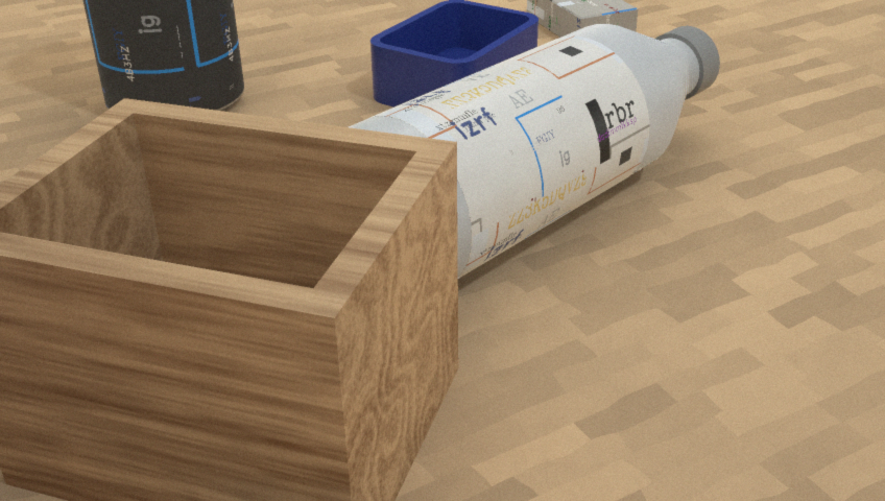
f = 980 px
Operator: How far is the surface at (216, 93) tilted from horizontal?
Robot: Approximately 90 degrees.
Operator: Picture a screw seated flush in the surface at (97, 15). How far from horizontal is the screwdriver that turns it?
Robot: Approximately 0 degrees.
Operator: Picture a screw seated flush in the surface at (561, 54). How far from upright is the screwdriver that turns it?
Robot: Approximately 4 degrees.
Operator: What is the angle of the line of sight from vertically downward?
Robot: Approximately 57 degrees.
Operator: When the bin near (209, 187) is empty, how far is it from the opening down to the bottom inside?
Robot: Approximately 2.7 in.
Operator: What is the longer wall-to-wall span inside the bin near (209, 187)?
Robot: Approximately 3.4 in.
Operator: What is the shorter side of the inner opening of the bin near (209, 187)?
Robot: Approximately 2.6 in.
